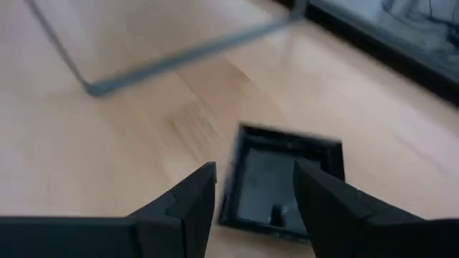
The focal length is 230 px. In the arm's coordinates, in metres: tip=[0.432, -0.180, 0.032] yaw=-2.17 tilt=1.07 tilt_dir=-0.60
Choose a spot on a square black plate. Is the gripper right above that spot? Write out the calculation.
Square black plate: at (259, 183)
Where the gripper would land: (249, 200)
Error right in the picture: about 0.007 m
Error up in the picture: about 0.011 m
Picture right, in the arm's axes = (cos(yaw), sin(yaw)) = (cos(-2.17), sin(-2.17)) = (-0.564, -0.826)
Picture up, in the arm's axes = (-sin(yaw), cos(yaw)) = (0.826, -0.564)
Move = error right * picture right + error up * picture up = 0.007 * (-0.564, -0.826) + 0.011 * (0.826, -0.564) = (0.005, -0.012) m
Target = tip + move = (0.432, -0.180) + (0.005, -0.012) = (0.437, -0.192) m
Distance to move = sqrt(0.005^2 + (-0.012)^2) = 0.013 m
Lined up (within 0.02 m)? 0.013 < 0.02, so yes
